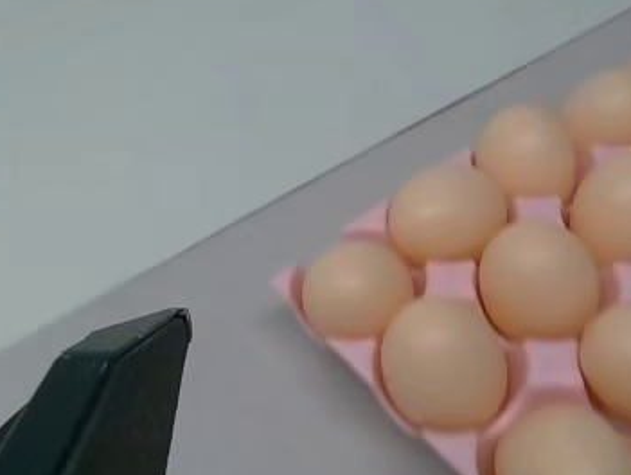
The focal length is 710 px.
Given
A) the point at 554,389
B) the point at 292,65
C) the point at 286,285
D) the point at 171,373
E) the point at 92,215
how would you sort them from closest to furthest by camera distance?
1. the point at 171,373
2. the point at 554,389
3. the point at 286,285
4. the point at 92,215
5. the point at 292,65

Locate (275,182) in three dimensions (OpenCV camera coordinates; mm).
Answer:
(-17, -24, 322)

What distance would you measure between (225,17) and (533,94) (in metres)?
0.18

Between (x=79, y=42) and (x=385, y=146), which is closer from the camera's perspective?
(x=385, y=146)

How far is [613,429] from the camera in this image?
19.7 centimetres

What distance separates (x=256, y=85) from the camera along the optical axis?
14.84 inches

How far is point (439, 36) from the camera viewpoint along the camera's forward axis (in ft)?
1.31

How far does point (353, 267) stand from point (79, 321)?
114 mm

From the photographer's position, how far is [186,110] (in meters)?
0.36

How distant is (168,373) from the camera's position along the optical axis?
0.312 feet

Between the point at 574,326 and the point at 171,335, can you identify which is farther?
the point at 574,326

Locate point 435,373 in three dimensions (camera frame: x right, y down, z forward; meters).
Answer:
(0.035, 0.039, 0.199)

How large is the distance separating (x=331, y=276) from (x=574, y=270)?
77 mm

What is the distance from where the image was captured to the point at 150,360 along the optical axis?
0.284ft

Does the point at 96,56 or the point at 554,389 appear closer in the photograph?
the point at 554,389

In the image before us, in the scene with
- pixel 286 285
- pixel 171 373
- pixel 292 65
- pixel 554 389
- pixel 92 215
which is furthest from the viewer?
pixel 292 65

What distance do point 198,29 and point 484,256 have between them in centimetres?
25.9

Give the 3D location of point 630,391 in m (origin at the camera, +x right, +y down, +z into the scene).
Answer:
(0.091, 0.045, 0.197)

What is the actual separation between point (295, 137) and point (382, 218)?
99mm

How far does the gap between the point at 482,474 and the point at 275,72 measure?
0.840 ft

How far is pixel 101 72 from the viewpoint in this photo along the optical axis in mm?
395

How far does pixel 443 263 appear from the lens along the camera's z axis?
0.770ft

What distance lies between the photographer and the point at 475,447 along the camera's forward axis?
7.68 inches
